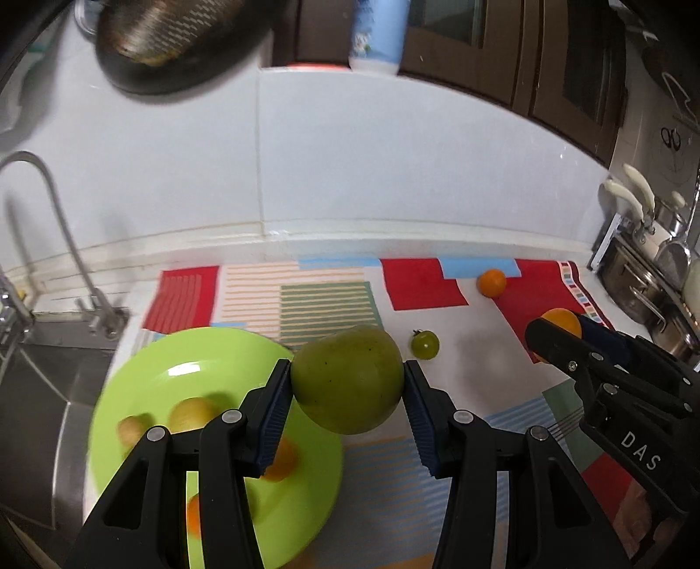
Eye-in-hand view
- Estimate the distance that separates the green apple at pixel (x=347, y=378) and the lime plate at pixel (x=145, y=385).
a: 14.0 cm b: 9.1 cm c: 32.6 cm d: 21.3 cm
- d
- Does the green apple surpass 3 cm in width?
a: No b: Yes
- b
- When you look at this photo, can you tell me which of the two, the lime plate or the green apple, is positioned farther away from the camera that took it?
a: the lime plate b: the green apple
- a
